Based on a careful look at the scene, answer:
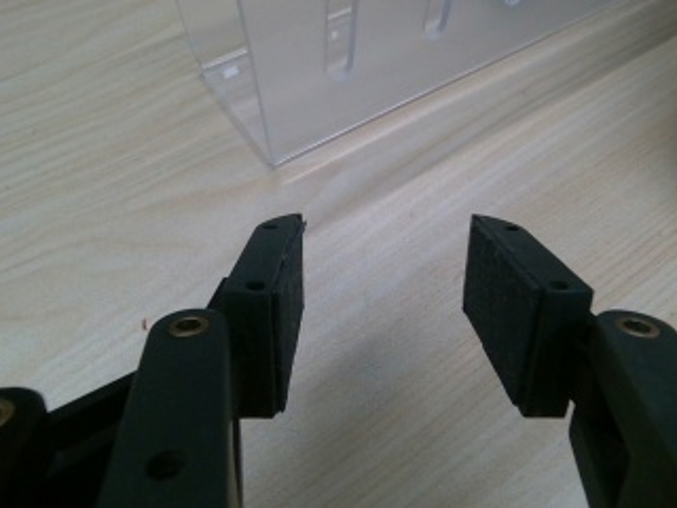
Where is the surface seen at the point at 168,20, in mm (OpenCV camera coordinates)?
(-78, -107, 212)

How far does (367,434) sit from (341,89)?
0.351ft

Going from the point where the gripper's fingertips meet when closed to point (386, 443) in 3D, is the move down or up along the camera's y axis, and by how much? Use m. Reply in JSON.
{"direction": "down", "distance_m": 0.047}

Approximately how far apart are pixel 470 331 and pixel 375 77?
3.56 inches

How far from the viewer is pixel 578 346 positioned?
7.5 cm

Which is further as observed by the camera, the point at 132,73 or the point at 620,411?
the point at 132,73

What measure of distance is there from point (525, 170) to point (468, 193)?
0.025 m

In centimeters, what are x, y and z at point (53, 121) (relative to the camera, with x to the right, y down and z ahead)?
(-10.9, -5.1, 18.0)

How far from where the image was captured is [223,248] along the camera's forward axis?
0.492 feet

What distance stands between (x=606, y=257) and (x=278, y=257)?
11.5 centimetres

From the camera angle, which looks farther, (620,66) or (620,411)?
(620,66)

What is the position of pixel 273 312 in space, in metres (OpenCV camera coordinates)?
(-0.011, 0.010, 0.077)

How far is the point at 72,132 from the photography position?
17.6 centimetres

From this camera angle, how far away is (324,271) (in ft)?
0.477

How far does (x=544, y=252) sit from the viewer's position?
3.39 inches

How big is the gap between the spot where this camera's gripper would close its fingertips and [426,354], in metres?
0.035

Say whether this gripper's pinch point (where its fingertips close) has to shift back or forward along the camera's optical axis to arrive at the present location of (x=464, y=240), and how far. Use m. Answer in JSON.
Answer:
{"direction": "forward", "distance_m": 0.039}

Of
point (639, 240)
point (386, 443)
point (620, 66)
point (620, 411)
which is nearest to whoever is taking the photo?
point (620, 411)

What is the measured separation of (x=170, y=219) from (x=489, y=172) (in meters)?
0.113

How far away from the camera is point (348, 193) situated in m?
0.160

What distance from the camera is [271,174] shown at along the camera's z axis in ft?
0.541

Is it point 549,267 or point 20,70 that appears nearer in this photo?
point 549,267

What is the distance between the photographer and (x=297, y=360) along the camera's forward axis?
13.1 centimetres

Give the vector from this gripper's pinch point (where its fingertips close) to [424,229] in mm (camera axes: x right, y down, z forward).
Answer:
(15, -10, 41)

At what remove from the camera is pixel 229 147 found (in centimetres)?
17.2

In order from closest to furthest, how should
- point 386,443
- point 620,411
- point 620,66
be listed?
point 620,411 < point 386,443 < point 620,66

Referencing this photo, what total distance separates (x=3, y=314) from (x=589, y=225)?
0.187m
